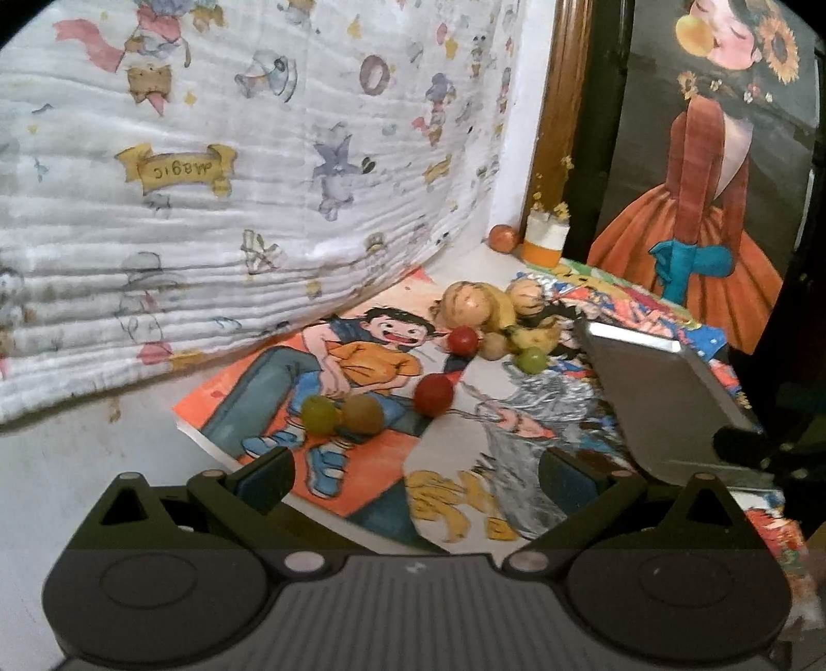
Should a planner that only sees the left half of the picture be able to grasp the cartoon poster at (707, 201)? no
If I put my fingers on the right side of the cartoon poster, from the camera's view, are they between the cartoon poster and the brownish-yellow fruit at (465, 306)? no
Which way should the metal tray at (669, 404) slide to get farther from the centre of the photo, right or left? right
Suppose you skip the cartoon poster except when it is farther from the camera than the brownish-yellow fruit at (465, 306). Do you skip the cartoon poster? no
